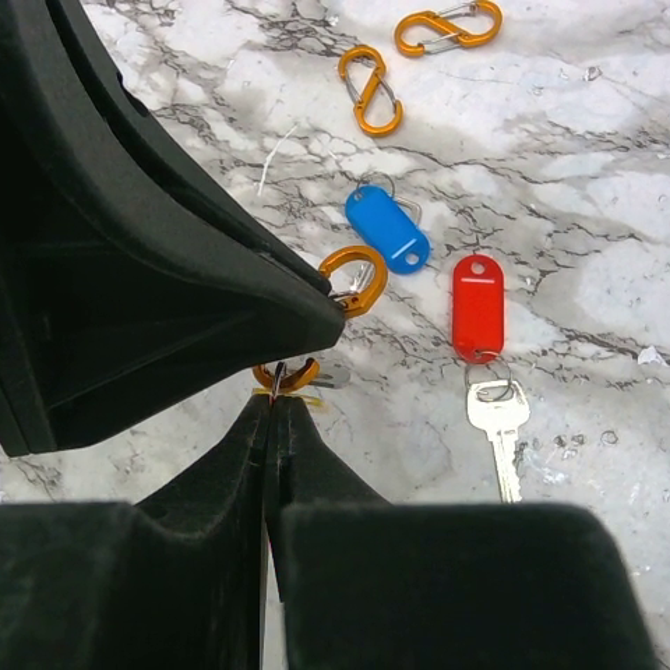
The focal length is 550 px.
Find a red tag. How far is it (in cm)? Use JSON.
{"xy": [479, 279], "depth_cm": 24.0}
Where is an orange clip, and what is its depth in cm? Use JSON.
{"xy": [360, 52], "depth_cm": 27.7}
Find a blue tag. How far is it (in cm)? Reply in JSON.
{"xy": [385, 226], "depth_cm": 25.2}
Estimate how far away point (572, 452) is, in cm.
22.1
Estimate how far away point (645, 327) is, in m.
0.225
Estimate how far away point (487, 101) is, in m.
0.260
